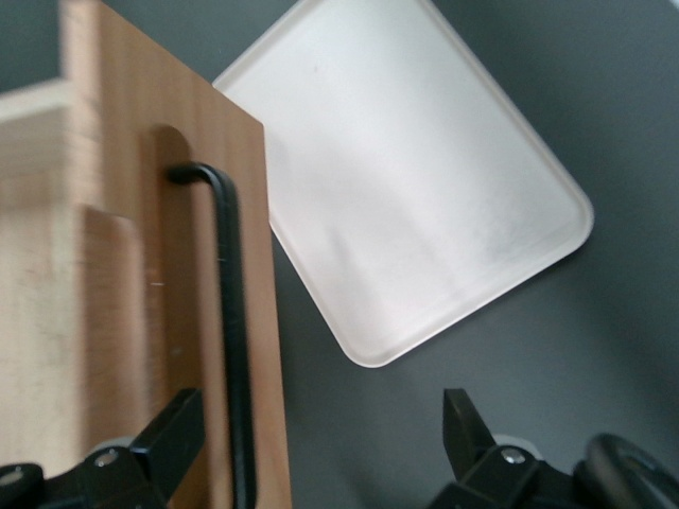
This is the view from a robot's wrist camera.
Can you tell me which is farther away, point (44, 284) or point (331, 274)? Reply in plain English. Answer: That's point (331, 274).
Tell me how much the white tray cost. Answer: The photo doesn't show what it cost.
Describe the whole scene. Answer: A light wooden piece that looks like part of a drawer or cabinet, with a long black handle, fills the left side. Behind it, a white tray with rounded corners rests at an angle on a plain dark grey surface. Black gripper parts with visible screws come in from the bottom edge.
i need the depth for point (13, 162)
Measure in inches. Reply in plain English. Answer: I'd say 9.6 inches.
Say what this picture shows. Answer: A robot gripper's black fingers are near a wooden piece with a black handle, with a white rounded rectangular tray lying on a dark grey surface beyond it.
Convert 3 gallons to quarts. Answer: 12 quarts
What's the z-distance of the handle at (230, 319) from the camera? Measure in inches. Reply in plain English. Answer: About 6.6 inches.
